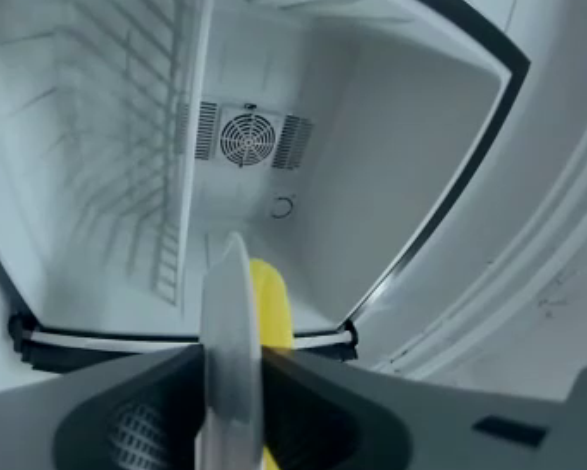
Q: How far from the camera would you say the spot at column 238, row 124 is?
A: Looks like 334 millimeters.
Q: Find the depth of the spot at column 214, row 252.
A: It's roughly 409 millimeters from the lens.
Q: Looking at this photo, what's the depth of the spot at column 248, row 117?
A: Roughly 332 millimeters from the viewpoint.
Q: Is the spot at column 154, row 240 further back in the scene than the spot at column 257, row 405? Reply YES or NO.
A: YES
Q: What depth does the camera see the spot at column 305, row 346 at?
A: Roughly 370 millimeters.
